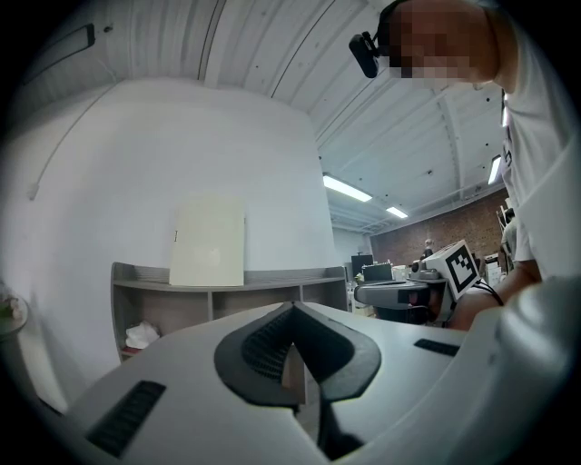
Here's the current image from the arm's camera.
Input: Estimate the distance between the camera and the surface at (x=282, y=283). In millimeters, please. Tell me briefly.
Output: Maybe 476 mm.
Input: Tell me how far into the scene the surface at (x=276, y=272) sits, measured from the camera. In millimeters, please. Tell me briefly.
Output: Roughly 587 mm.
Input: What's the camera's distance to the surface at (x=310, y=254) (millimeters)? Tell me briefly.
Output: Around 706 mm.
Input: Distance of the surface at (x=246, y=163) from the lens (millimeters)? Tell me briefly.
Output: Somewhere near 687 mm.
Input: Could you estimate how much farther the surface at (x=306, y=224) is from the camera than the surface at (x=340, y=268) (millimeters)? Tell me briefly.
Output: Depth difference is 106 mm.
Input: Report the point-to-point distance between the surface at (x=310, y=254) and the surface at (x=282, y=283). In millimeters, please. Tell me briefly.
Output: That's roughly 275 mm.
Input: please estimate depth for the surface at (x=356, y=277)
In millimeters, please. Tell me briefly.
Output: 2770 mm or so.
